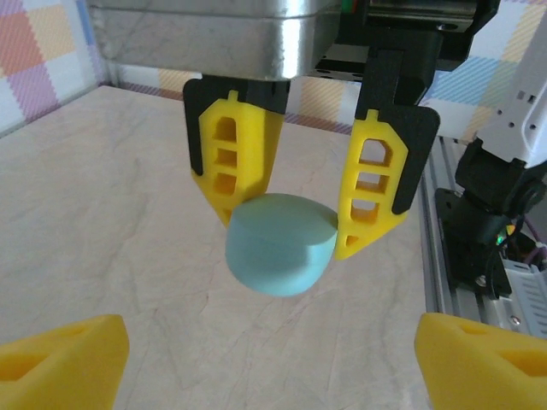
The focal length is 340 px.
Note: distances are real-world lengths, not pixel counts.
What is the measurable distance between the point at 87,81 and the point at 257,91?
2.627 feet

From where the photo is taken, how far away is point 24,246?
40.0 centimetres

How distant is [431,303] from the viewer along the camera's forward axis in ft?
1.256

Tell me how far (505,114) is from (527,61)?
0.051 m

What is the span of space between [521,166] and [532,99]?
6.9cm

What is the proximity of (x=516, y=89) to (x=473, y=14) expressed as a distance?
30.4cm

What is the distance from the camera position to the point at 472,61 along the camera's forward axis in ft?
2.004

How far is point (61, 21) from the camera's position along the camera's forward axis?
0.669 m

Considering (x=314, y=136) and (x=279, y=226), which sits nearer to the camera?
(x=279, y=226)

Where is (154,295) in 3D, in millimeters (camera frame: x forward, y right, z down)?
(363, -124, 97)

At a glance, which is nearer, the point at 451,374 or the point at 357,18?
the point at 451,374

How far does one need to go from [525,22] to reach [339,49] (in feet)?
2.156

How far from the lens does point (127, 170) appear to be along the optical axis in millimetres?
531

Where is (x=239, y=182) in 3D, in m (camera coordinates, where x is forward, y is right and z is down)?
(0.134, -0.012, -0.010)

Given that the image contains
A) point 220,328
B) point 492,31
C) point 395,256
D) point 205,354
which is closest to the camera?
point 205,354

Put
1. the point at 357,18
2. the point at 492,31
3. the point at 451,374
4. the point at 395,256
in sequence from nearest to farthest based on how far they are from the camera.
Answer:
the point at 451,374 → the point at 357,18 → the point at 395,256 → the point at 492,31

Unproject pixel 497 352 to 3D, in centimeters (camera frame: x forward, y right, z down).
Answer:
(6.4, 4.4, 2.8)

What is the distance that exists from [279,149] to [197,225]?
24.1 centimetres

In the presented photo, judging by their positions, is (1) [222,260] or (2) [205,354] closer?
(2) [205,354]

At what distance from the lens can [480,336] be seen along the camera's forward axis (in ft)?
0.230

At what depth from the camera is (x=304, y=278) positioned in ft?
0.383

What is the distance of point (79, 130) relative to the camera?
61.6 centimetres

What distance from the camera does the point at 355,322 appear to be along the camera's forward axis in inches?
13.99
